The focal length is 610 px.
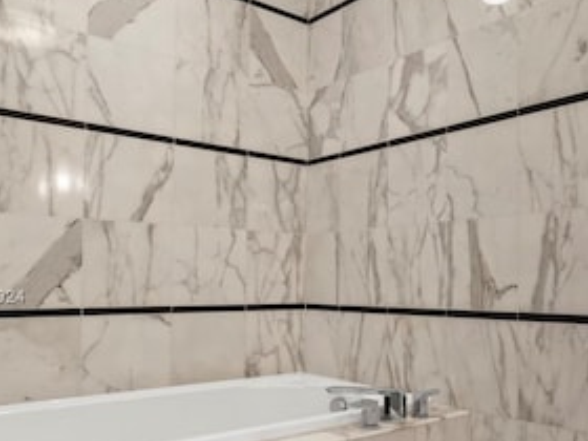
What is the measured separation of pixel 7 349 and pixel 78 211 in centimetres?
55

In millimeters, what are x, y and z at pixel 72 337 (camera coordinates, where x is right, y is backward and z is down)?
(-785, -2455, 444)

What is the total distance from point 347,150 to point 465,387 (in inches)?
48.2

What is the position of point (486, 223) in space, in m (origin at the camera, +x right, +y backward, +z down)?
(0.69, -2.13, 0.01)

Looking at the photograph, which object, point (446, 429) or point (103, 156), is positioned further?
point (103, 156)

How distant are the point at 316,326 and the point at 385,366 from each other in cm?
51

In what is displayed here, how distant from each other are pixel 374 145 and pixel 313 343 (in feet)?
3.18

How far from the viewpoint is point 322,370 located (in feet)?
9.35

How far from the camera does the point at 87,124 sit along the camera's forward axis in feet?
8.47

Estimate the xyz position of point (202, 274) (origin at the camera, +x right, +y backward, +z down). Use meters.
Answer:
(-0.37, -2.77, 0.24)

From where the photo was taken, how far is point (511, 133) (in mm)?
2078

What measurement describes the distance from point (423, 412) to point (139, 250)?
4.26 feet

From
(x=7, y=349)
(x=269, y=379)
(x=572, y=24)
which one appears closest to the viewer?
(x=572, y=24)

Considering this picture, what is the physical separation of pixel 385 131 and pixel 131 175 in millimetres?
1026

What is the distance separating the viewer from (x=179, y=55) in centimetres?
281

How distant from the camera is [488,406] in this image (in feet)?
6.72

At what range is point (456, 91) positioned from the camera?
231cm

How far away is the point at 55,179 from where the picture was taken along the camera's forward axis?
2.50m

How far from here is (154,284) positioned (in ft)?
8.67

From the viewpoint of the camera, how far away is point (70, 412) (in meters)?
2.29

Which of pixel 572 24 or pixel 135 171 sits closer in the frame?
pixel 572 24

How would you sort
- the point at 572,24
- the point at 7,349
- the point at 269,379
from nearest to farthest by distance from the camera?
1. the point at 572,24
2. the point at 7,349
3. the point at 269,379
